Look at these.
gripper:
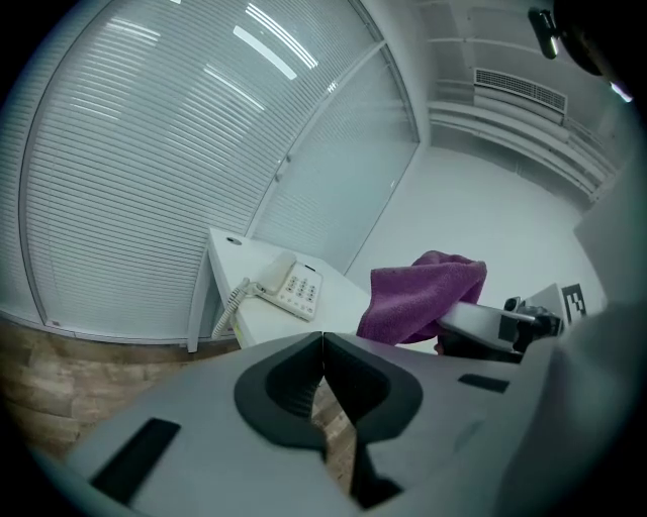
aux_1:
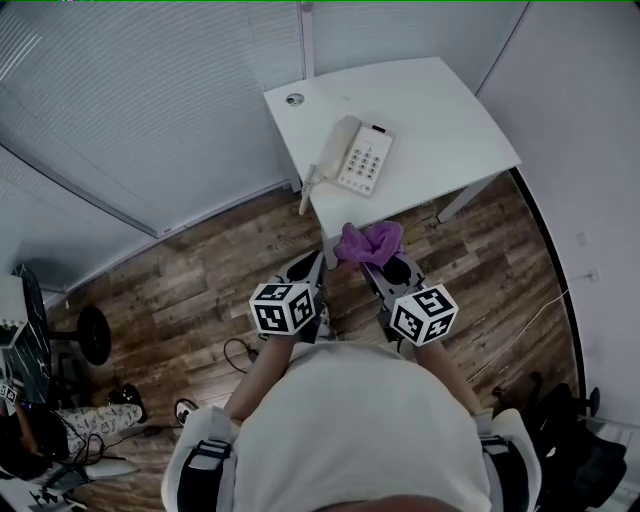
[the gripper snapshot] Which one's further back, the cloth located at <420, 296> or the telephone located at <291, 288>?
The telephone
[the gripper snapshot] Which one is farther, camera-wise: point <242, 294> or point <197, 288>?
Point <197, 288>
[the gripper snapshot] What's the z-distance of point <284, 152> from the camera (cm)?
About 61.7 cm
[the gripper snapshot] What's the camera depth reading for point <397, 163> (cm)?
About 125.0 cm
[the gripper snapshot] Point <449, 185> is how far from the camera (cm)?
About 121.1 cm
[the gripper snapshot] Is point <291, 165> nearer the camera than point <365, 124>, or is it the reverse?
Point <291, 165>
